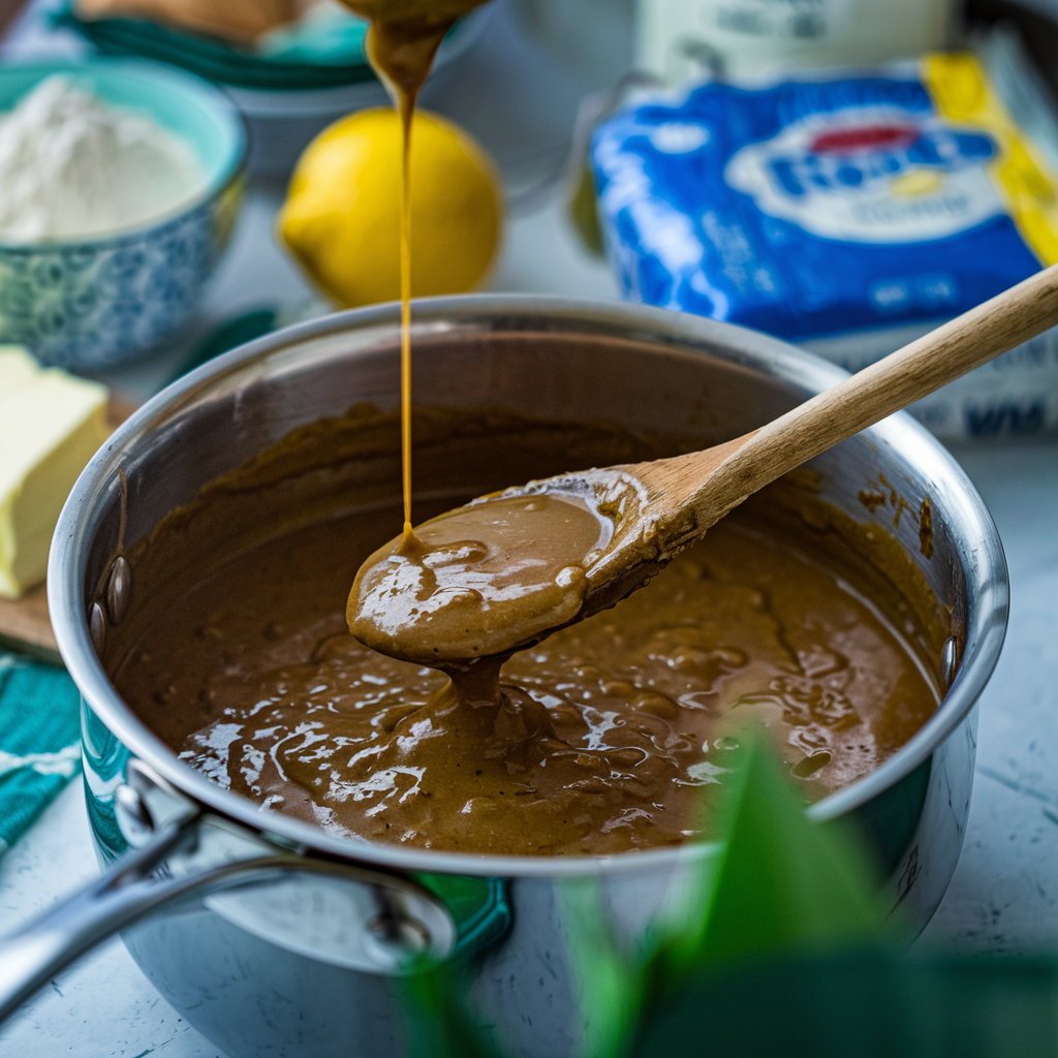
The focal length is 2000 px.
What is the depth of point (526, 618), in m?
0.438
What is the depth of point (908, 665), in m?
0.495
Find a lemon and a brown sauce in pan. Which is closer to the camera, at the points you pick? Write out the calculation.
Lemon: pixel (369, 210), depth ≈ 61.0 cm
Brown sauce in pan: pixel (560, 699), depth ≈ 48.3 cm
Depths: 48.3 < 61.0
Closer: brown sauce in pan
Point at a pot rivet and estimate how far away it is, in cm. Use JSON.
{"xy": [395, 940], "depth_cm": 36.0}
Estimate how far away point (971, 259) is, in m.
0.589
